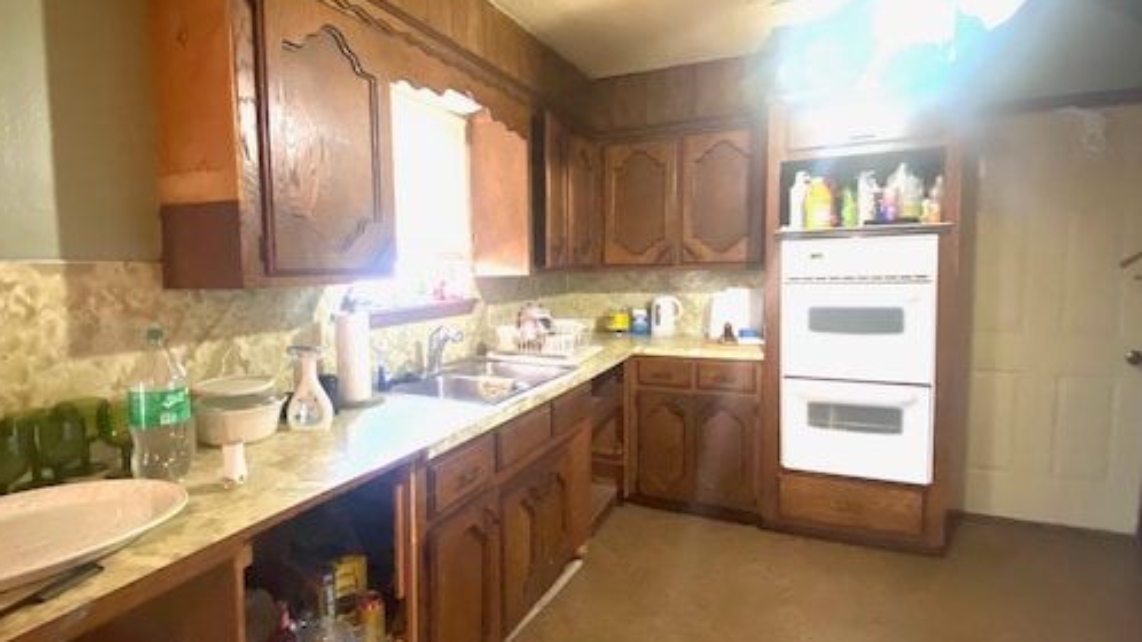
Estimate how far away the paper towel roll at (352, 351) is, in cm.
178.3
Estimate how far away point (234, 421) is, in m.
1.376
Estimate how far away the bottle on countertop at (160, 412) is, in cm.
115.2
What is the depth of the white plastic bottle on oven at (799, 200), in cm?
258.4
